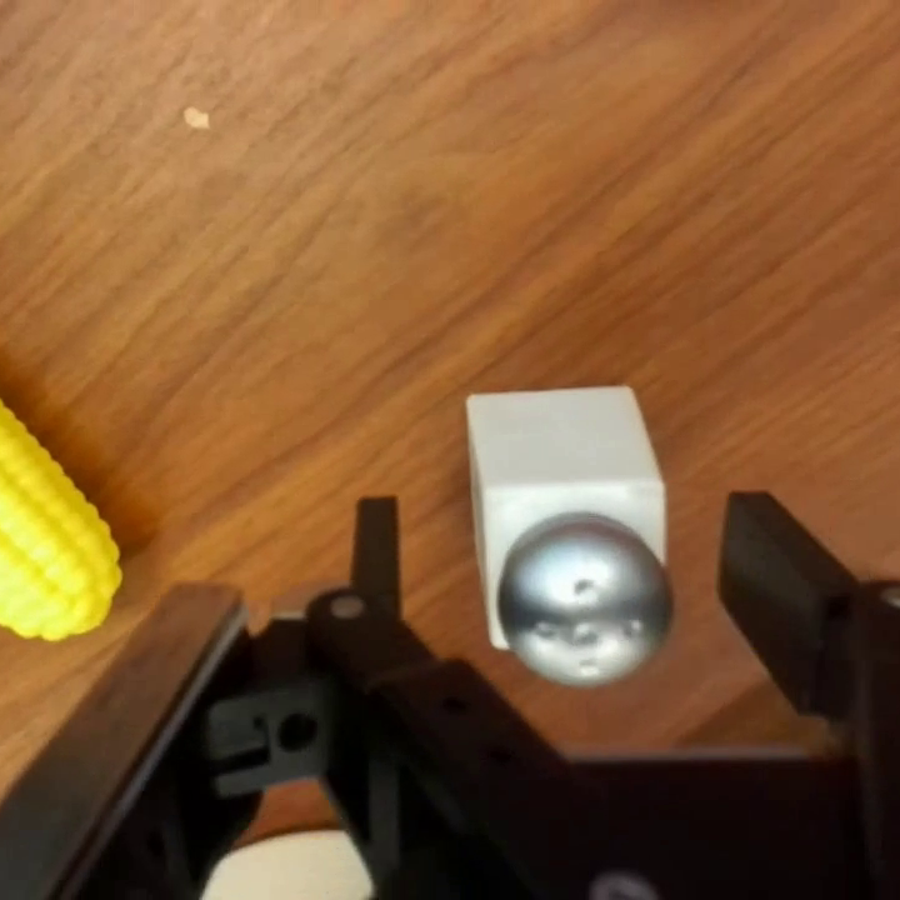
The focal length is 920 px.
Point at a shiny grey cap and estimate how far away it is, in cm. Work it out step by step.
Location: (584, 585)
Endpoints: (520, 538), (644, 662)
Size in the image = √((644 − 520)² + (662 − 538)²) = 175 px
Real size ≈ 2.6 cm
Distance from the camera = focal length × real size / size in the image = 920 × 2.6 / 175 = 13.7 cm
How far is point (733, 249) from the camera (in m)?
0.188
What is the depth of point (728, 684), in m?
0.213
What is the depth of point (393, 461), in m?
0.208
